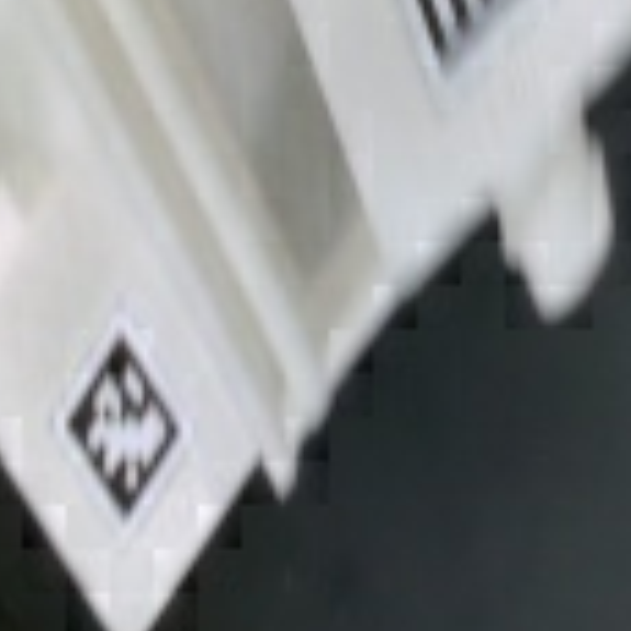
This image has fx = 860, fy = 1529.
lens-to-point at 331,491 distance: 24 centimetres.
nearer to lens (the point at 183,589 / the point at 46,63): The point at 46,63.
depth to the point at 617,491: 23 centimetres.
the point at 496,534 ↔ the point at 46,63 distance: 13 centimetres.
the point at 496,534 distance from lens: 24 centimetres.
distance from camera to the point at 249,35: 21 centimetres.
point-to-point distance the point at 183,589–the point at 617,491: 12 centimetres.
